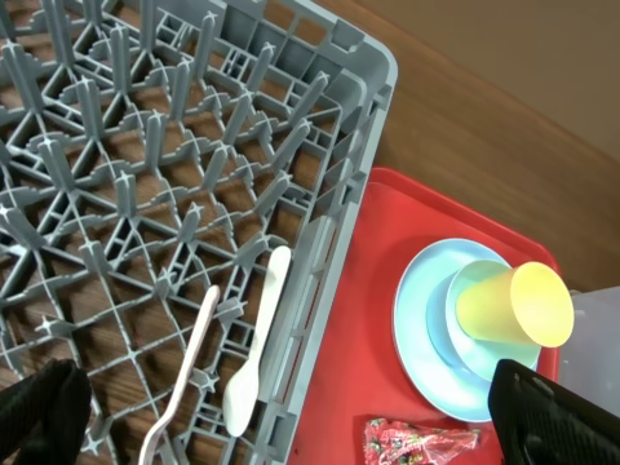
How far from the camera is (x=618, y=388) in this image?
1.361ft

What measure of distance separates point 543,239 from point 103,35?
0.543m

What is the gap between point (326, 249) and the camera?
1.118ft

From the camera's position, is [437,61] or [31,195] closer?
[31,195]

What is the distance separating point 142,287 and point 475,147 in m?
0.427

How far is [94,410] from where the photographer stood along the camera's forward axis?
0.306m

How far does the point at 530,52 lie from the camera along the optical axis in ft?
1.707

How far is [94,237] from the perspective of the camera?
1.108 ft

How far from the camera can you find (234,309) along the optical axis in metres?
0.336

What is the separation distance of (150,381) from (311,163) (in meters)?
0.255

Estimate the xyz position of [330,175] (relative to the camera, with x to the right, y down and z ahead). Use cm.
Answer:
(1.9, -5.6, 41.0)

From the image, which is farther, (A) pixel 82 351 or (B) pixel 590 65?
(B) pixel 590 65

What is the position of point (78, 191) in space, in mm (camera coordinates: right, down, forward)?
(-189, -33, 332)

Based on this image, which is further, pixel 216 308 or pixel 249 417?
pixel 216 308

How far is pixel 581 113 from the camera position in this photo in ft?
1.895

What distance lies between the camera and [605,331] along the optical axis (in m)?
0.447

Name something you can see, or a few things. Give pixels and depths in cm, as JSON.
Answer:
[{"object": "white spoon", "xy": [257, 349], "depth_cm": 34.1}]

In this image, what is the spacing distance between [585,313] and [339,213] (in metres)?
0.330
